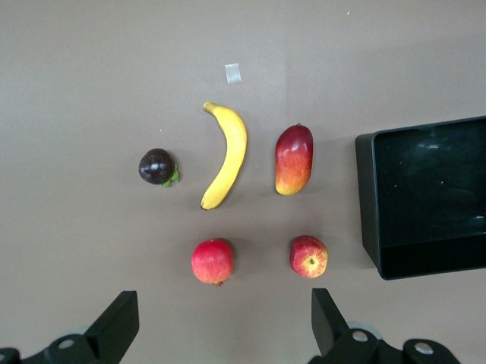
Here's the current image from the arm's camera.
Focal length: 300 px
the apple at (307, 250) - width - 6.5 cm
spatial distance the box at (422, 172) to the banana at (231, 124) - 35.7 cm
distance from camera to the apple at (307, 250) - 50.6 cm
